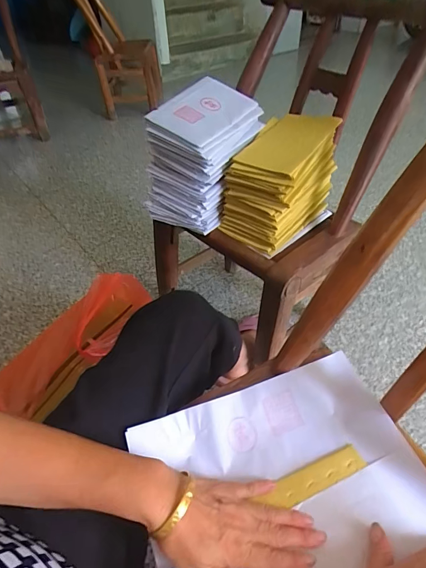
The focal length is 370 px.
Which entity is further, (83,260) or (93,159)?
(93,159)

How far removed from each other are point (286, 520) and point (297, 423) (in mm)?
110

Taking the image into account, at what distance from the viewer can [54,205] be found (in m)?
1.37

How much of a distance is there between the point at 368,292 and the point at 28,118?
1.73m

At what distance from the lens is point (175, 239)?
2.734ft

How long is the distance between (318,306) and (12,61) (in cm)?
191.5

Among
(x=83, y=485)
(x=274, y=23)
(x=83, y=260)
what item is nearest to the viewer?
(x=83, y=485)

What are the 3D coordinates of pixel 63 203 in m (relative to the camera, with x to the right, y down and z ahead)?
(-0.554, -0.297, 1.359)

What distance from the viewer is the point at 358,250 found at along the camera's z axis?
377 millimetres

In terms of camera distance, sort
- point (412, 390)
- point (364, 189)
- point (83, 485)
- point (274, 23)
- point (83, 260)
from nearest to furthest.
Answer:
point (83, 485) < point (412, 390) < point (364, 189) < point (274, 23) < point (83, 260)

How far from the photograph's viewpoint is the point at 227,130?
663mm

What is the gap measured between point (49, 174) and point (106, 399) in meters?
1.46

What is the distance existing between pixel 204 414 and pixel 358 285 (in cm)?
22.8

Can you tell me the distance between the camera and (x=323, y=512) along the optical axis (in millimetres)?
374

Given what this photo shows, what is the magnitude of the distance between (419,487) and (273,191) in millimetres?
471

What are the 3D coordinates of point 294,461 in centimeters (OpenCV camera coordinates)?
(9.4, 20.3, 41.9)

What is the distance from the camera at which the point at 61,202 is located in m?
1.37

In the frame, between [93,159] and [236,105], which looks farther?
[93,159]

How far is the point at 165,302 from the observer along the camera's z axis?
469mm

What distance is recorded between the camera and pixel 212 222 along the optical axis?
721mm

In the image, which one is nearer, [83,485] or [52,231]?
[83,485]

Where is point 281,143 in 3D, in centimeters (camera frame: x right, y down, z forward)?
(13.1, -26.9, 70.1)

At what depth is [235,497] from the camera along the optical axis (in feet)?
1.20
